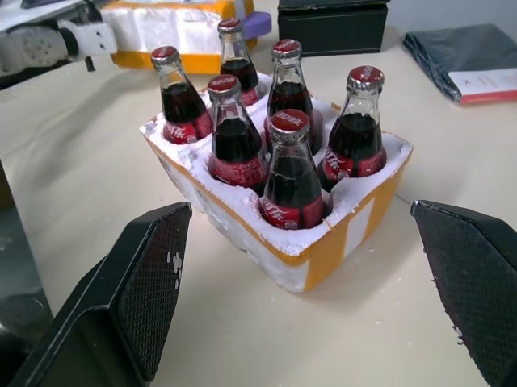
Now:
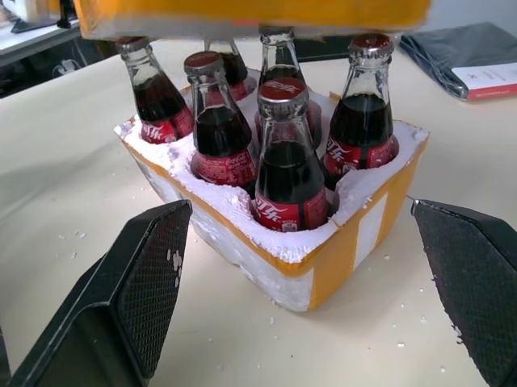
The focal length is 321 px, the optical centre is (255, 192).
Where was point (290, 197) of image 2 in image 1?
[292, 203]
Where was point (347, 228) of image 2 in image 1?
[338, 228]
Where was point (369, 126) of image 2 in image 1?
[361, 142]
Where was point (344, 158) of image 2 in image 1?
[339, 166]
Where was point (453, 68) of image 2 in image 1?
[450, 73]
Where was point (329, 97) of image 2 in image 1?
[330, 107]
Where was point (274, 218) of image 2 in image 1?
[278, 218]
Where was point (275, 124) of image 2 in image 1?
[282, 148]
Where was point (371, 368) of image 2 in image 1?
[353, 339]
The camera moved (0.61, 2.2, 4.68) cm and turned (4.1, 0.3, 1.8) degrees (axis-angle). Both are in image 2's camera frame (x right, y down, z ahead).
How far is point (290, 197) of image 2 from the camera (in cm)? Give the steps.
Same point in image 1: (292, 203)
Lens distortion: small
Corrected for the turn = (292, 203) rotated by (-4.1, -0.3, -1.8) degrees = (291, 225)
Disparity in y = 225 - 197 = 28 px
Pixels from centre = 225 - 192 = 33 px
Depth = (focal length * move down - pixels from centre * move ahead) / disparity = (321 * 2.2 - 33 * 4.68) / 28 = (706.2 - 154.44) / 28 = 551.76 / 28 = 19.7 cm
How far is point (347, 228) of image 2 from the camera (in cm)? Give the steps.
Same point in image 1: (338, 228)
Lens distortion: small
Corrected for the turn = (338, 228) rotated by (-4.1, -0.3, -1.8) degrees = (339, 249)
Disparity in y = 249 - 228 = 21 px
Pixels from centre = 249 - 192 = 57 px
Depth = (focal length * move down - pixels from centre * move ahead) / disparity = (321 * 2.2 - 57 * 4.68) / 21 = (706.2 - 266.76) / 21 = 439.44 / 21 = 20.9 cm
